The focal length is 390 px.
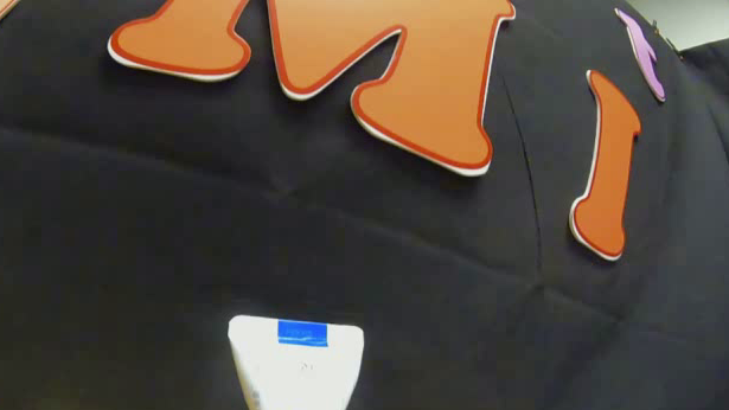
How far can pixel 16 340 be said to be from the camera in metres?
0.198

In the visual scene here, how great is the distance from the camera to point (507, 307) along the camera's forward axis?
400 mm

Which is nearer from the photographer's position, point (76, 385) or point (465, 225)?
point (76, 385)

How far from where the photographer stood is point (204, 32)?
27.5 cm

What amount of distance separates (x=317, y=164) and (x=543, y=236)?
281 millimetres

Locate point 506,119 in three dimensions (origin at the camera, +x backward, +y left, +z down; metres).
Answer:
(-0.395, -0.160, -0.114)

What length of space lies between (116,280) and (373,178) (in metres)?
0.236

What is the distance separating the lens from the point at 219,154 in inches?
11.08

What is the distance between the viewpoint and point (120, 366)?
0.782 ft

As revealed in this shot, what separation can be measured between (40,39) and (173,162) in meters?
0.201

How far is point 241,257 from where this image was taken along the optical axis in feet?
0.939

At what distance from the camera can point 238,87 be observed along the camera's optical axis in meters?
0.289

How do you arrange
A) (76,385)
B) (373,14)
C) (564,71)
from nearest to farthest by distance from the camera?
(76,385)
(373,14)
(564,71)

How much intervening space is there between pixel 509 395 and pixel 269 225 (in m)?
0.392

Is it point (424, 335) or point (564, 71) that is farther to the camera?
point (564, 71)

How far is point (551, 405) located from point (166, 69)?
0.670 m

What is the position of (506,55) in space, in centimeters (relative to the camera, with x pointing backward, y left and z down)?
(-40.6, -17.8, -21.2)

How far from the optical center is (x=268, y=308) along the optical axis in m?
0.294

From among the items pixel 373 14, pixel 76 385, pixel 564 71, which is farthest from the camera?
pixel 564 71

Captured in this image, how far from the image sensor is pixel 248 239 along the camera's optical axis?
28.9 cm

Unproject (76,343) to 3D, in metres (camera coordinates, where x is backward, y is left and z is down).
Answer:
(-0.224, 0.234, 0.119)

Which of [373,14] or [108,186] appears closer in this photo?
[108,186]

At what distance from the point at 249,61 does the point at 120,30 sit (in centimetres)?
12.1
